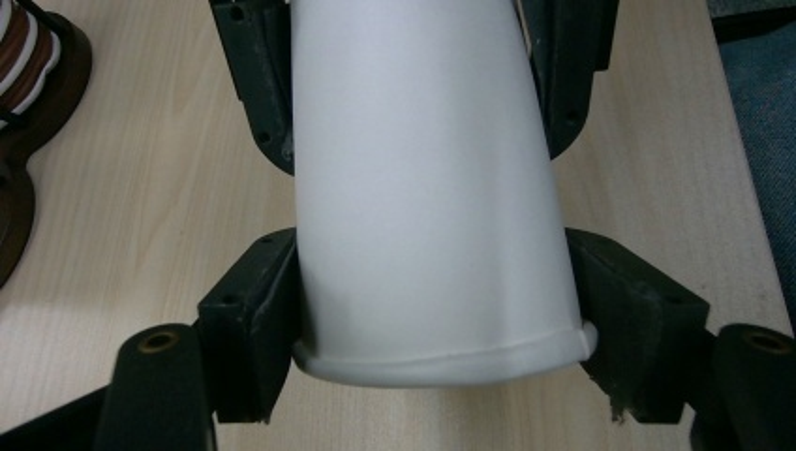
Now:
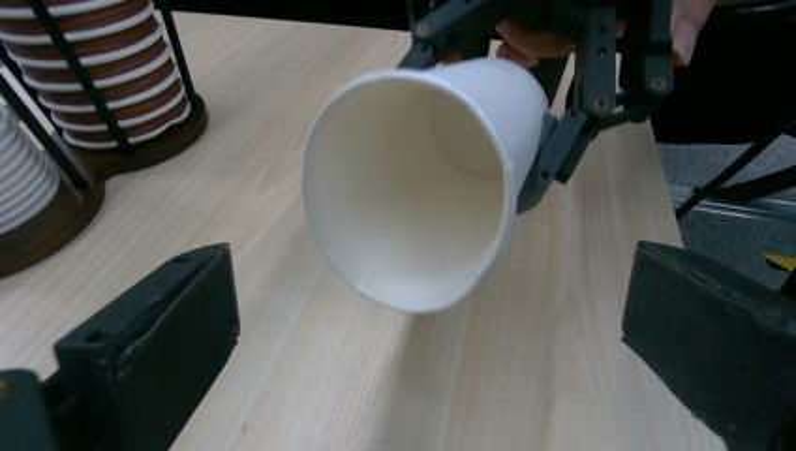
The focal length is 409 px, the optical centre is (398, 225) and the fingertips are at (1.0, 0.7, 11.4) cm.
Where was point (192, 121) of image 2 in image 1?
[69, 55]
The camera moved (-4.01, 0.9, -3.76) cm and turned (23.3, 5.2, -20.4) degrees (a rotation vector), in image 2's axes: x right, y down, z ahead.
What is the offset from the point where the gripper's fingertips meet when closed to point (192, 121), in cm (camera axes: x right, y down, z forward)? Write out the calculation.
Same point in image 1: (69, 55)
Lens distortion: small
Without the rotation = (69, 55) rotated by (-23.3, -5.2, 20.4) degrees = (102, 121)
Parallax in x = 102 - 192 = -90 px
Pixels from centre = 102 - 398 = -296 px
Depth = (focal length * move right - pixels from centre * move ahead) / parallax = (409 * (-4.01) - (-296) * (-3.76)) / (-90) = (-1640.09 - 1112.96) / (-90) = -2753.05 / (-90) = 30.6 cm
Right of the camera = (x - centre x) * depth / focal length = (192 - 398) * 30.6 / 409 = -15.4 cm
Down from the camera = (y - centre y) * depth / focal length = (121 - 225) * 30.6 / 409 = -7.8 cm
From the fingertips = (right, down, depth) - fingertips = (-15.4, -7.8, 30.6) - (1.0, 0.7, 11.4) = (-16.4, -8.5, 19.2) cm
Between the fingers? no
